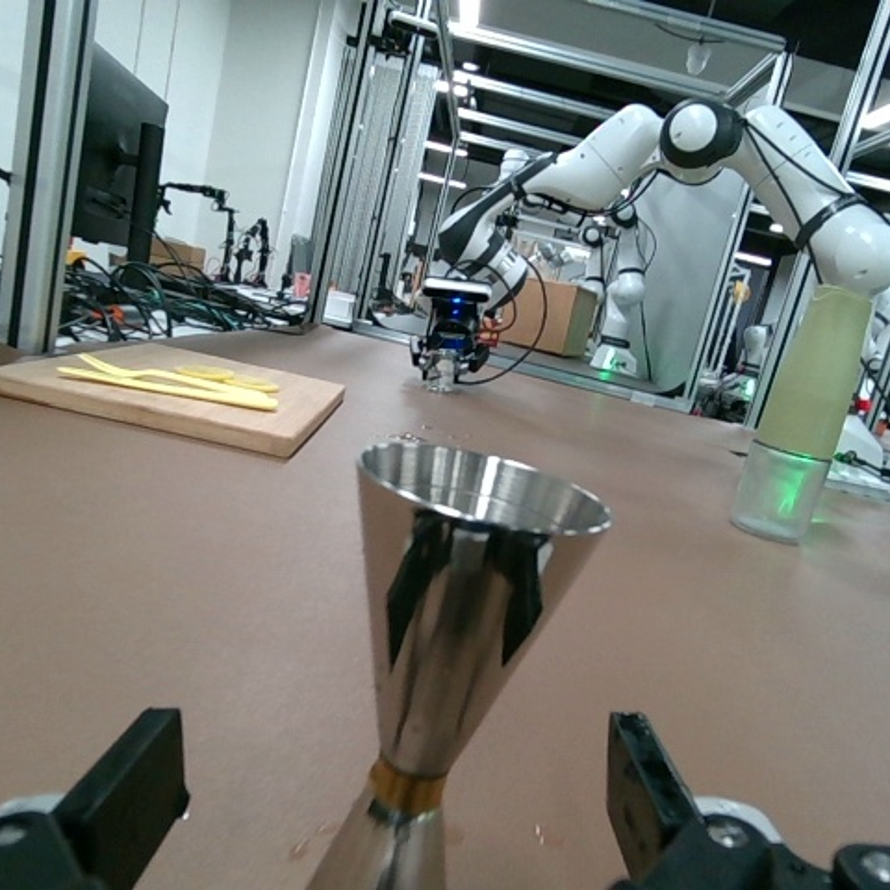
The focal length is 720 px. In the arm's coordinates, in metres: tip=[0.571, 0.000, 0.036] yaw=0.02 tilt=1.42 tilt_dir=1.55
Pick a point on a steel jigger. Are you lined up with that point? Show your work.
Steel jigger: pixel (477, 538)
Going straight down, the gripper lands at: (399, 724)
Offset right in the image ≈ 0.002 m
Offset up in the image ≈ -0.042 m (measured in the arm's xy plane; from this camera angle, the point appears above the landing spot)
Image right, in the arm's axes = (cos(yaw), sin(yaw)) = (cos(0.02), sin(0.02)) = (1.000, 0.020)
Image up, in the arm's axes = (-sin(yaw), cos(yaw)) = (-0.020, 1.000)
Move = offset right × image right + offset up × image up = 0.002 × (1.000, 0.020) + (-0.042) × (-0.020, 1.000) = (0.003, -0.042) m
Target = tip + move = (0.571, 0.000) + (0.003, -0.042) = (0.574, -0.042) m
Length of the move = √(0.003² + (-0.042)²) = 0.042 m
Lined up (within 0.02 m)? 0.042 ≥ 0.02, so no
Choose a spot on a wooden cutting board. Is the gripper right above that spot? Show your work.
Wooden cutting board: pixel (197, 416)
Going straight down, the gripper lands at: (399, 724)
Offset right in the image ≈ -0.172 m
Offset up in the image ≈ 0.398 m
Image right, in the arm's axes = (cos(yaw), sin(yaw)) = (cos(0.02), sin(0.02)) = (1.000, 0.020)
Image up, in the arm's axes = (-sin(yaw), cos(yaw)) = (-0.020, 1.000)
Move = offset right × image right + offset up × image up = -0.172 × (1.000, 0.020) + 0.398 × (-0.020, 1.000) = (-0.180, 0.395) m
Target = tip + move = (0.571, 0.000) + (-0.180, 0.395) = (0.391, 0.395) m
Length of the move = √((-0.180)² + 0.395²) = 0.434 m
Lined up (within 0.02 m)? 0.434 ≥ 0.02, so no
